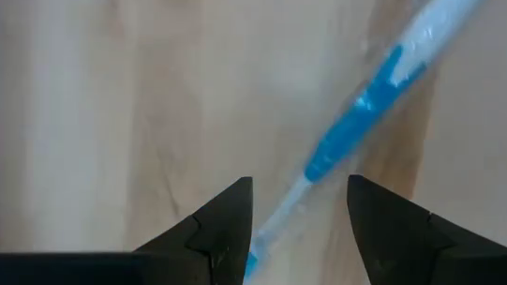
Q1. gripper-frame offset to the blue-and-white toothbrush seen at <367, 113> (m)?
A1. right: 0.025; up: 0.022; forward: 0.016

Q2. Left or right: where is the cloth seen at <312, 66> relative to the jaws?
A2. not in this picture

